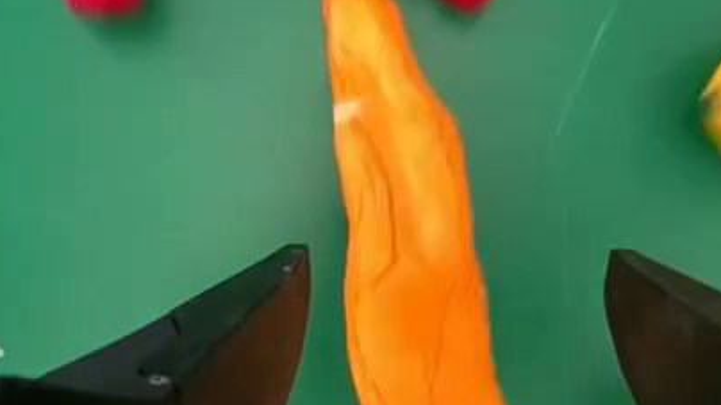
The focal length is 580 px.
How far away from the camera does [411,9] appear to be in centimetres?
16.6

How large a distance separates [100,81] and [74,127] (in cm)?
1.5

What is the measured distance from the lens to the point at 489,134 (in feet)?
0.542

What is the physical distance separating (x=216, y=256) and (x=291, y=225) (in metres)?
0.022

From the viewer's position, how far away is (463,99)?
0.543 ft

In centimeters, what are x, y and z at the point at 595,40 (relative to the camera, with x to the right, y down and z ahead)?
(7.1, -4.9, 16.9)

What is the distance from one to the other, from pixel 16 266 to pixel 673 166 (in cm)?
18.6

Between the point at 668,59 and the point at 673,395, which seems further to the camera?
the point at 668,59

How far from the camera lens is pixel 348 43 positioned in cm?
13.0

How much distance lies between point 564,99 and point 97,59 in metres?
0.134

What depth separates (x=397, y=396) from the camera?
0.386 ft

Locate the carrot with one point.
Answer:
(407, 236)

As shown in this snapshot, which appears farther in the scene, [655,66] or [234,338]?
[655,66]

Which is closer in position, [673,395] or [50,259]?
[673,395]

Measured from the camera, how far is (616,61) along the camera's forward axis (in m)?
0.168

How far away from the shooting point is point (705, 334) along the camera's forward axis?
71mm

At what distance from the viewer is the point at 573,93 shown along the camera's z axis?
167 millimetres

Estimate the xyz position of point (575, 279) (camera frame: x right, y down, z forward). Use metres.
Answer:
(0.062, 0.022, 0.163)
